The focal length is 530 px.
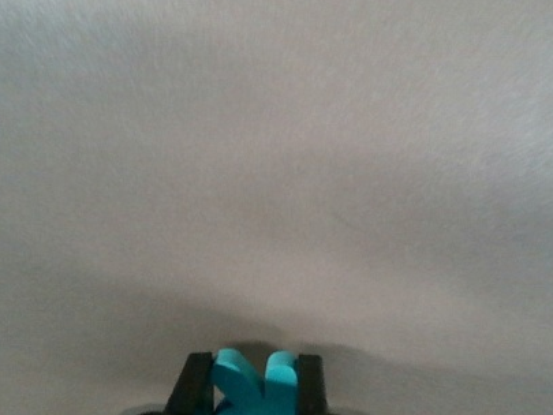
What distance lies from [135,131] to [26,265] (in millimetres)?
57

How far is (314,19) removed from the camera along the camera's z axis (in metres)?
0.15

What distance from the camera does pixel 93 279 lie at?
0.556 ft

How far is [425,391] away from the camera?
0.17 meters

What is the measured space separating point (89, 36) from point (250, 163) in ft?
0.20

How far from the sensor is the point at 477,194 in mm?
159

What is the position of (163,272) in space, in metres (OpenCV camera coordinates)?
(-0.036, 0.020, 0.168)

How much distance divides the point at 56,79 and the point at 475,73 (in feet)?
0.41

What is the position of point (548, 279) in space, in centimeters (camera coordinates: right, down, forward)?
(8.5, 2.2, 16.2)

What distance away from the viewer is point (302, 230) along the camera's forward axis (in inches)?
6.43

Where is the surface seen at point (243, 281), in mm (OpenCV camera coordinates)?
(-10, 23, 167)

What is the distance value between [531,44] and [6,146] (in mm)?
159

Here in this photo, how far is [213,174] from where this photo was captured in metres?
0.16

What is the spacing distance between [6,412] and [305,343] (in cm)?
10.4

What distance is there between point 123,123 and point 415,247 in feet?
0.32

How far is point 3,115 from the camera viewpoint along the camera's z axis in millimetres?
161

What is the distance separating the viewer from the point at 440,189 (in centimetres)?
15.9

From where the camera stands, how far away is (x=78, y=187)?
164 mm
